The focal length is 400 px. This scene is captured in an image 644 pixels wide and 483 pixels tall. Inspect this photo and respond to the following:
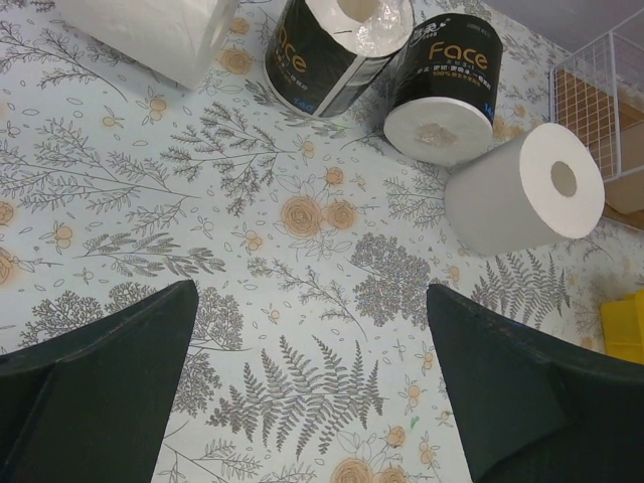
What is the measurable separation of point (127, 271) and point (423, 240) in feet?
0.92

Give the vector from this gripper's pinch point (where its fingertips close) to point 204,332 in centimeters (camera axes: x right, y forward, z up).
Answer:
(-8.7, 16.8, -5.2)

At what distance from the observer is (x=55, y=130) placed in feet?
1.00

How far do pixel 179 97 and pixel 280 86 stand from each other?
0.09m

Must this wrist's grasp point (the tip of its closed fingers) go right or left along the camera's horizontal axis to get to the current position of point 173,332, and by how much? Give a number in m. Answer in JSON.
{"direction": "left", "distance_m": 0.044}

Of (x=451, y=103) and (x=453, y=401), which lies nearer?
(x=453, y=401)

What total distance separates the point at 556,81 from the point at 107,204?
58.9 cm

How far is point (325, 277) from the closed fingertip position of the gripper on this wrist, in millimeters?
216

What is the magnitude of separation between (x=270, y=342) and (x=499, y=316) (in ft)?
0.82

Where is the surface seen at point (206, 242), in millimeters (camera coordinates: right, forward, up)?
(-90, 331, 3)

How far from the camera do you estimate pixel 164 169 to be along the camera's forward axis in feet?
1.08

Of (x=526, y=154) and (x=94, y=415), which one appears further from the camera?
(x=526, y=154)

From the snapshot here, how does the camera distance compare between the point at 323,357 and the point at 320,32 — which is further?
the point at 323,357

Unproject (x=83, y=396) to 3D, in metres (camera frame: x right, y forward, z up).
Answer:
(-0.046, 0.078, -0.030)

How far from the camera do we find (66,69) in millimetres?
315

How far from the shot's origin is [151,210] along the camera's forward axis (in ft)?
1.05

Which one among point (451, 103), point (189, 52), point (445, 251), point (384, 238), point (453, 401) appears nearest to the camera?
point (453, 401)

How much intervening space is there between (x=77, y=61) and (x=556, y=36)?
0.62m

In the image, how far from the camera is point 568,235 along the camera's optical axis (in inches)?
13.68

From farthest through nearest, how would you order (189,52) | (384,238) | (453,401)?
(384,238)
(189,52)
(453,401)

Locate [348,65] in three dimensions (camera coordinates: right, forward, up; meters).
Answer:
(0.027, 0.308, 0.140)

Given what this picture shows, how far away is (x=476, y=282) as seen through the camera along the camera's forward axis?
16.88 inches

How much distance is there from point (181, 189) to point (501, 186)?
0.932 feet

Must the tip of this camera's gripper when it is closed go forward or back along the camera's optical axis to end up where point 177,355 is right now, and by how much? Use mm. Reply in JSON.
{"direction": "back", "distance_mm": 20}

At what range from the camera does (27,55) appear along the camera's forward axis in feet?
1.00

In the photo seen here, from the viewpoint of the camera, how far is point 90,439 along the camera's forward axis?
0.264 feet

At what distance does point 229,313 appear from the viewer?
0.33 meters
